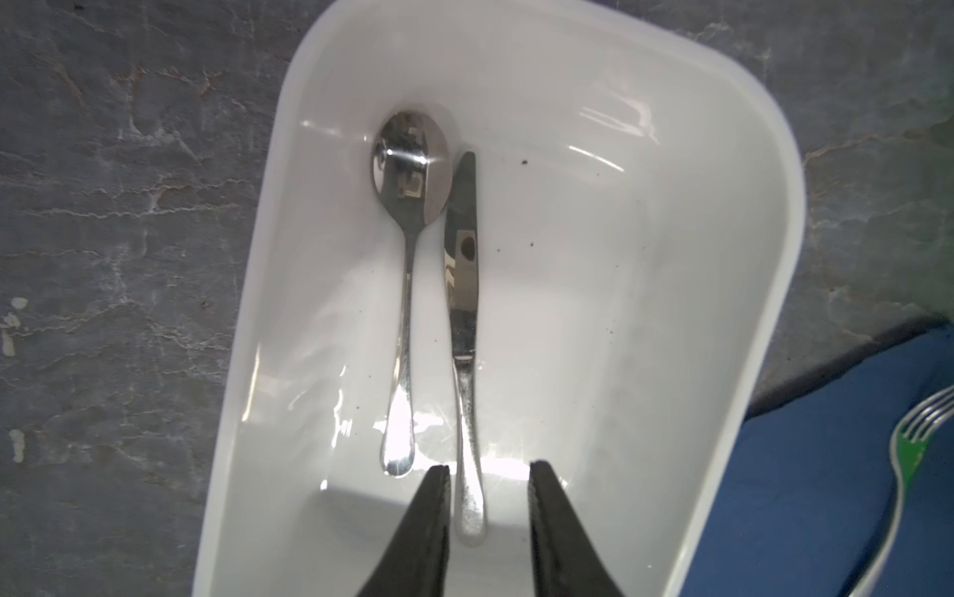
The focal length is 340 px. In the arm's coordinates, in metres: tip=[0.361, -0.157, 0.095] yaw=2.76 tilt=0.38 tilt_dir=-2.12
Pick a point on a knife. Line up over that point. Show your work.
Knife: pixel (462, 289)
Where the gripper would land: (468, 384)
Error right in the image ≈ -0.002 m
Error up in the image ≈ 0.045 m
Image right, in the arm's axes = (cos(yaw), sin(yaw)) = (cos(2.76), sin(2.76)) = (-0.928, 0.372)
Image up, in the arm's axes = (-sin(yaw), cos(yaw)) = (-0.372, -0.928)
Move = error right · image right + error up · image up = -0.002 · (-0.928, 0.372) + 0.045 · (-0.372, -0.928) = (-0.015, -0.043) m
Target = tip + move = (0.361, -0.157) + (-0.015, -0.043) = (0.346, -0.200) m
Length of the move = √((-0.015)² + (-0.043)²) = 0.046 m
Lined up to begin with (within 0.02 m)? 0.046 ≥ 0.02, so no
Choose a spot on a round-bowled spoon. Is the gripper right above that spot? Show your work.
Round-bowled spoon: pixel (408, 289)
Where the gripper would land: (468, 384)
Error right in the image ≈ -0.028 m
Error up in the image ≈ 0.047 m
Image right, in the arm's axes = (cos(yaw), sin(yaw)) = (cos(2.76), sin(2.76)) = (-0.928, 0.372)
Image up, in the arm's axes = (-sin(yaw), cos(yaw)) = (-0.372, -0.928)
Move = error right · image right + error up · image up = -0.028 · (-0.928, 0.372) + 0.047 · (-0.372, -0.928) = (0.009, -0.054) m
Target = tip + move = (0.361, -0.157) + (0.009, -0.054) = (0.370, -0.211) m
Length of the move = √(0.009² + (-0.054)²) = 0.055 m
Lined up (within 0.02 m)? 0.055 ≥ 0.02, so no
